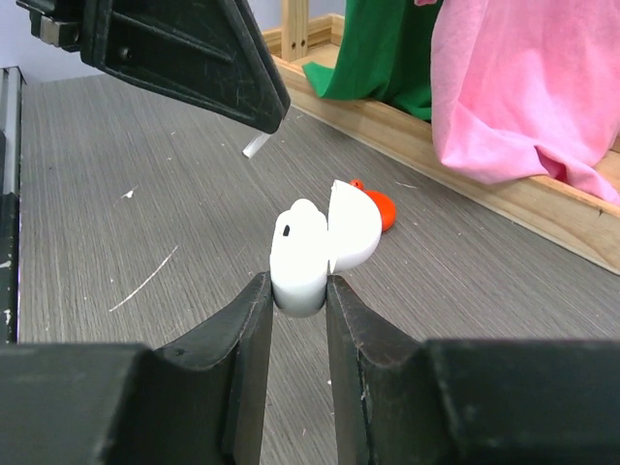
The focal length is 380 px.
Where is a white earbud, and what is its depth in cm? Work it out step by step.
Position in the image: (313, 246)
Opposite edges: (273, 291), (363, 194)
Size in pixels = √((363 − 273)² + (291 − 194)²) = 132 px
Actual size ≈ 4.8 cm
Depth = focal length × actual size ÷ size in pixels = 380 × 4.8 ÷ 132 = 13.8 cm
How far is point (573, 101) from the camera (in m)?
0.393
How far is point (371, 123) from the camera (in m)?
0.448
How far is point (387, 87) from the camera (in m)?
0.429
